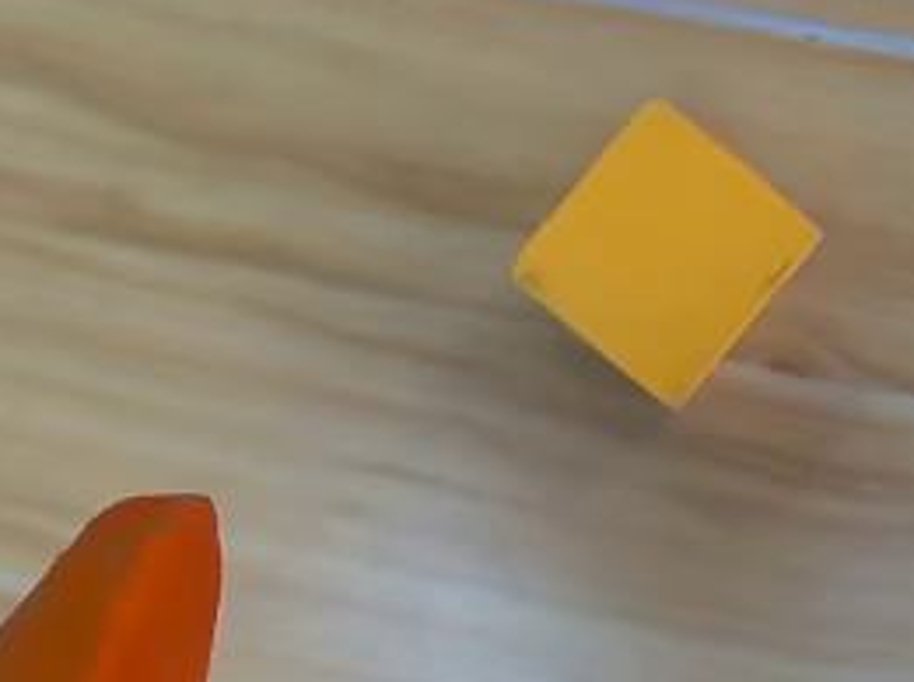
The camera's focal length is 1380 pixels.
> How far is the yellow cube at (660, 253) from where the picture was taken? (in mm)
236 mm
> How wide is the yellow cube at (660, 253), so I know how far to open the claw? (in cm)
3.8 cm
